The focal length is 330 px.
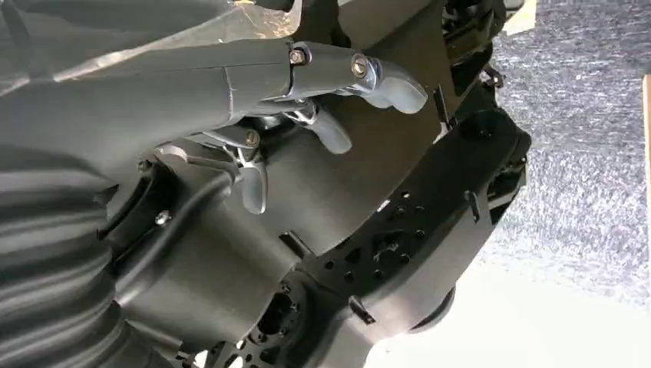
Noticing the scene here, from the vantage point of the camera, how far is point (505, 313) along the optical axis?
153.1 centimetres

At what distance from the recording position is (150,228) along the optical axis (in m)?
0.162

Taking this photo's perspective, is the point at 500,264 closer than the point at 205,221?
No

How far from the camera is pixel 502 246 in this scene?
4.063 feet

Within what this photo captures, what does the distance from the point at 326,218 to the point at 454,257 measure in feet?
0.562

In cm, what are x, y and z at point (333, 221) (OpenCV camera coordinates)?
(0.0, 2.0, 20.5)

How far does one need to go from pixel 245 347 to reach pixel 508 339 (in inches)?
61.24

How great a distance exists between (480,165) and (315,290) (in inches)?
7.68

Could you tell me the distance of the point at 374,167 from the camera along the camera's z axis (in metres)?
0.204

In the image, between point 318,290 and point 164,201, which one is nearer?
point 164,201

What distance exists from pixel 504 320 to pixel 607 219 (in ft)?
2.659

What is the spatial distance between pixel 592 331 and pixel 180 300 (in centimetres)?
174.6

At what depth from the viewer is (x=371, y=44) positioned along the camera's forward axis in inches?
6.95

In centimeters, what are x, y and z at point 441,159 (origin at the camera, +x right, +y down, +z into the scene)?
(10.9, -3.1, 33.6)

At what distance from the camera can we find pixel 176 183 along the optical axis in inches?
6.99

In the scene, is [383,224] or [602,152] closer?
[383,224]

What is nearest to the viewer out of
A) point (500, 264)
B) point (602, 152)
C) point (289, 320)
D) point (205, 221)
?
point (205, 221)

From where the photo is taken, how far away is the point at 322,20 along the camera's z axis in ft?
0.512

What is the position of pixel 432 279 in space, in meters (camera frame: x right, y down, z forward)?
(0.092, 0.083, 0.305)

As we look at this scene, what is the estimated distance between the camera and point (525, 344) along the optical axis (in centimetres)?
143.0

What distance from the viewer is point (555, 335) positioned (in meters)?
1.407

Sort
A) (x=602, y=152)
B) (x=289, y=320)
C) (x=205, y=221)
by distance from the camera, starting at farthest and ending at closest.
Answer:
(x=602, y=152)
(x=289, y=320)
(x=205, y=221)

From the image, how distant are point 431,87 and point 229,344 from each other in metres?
0.205
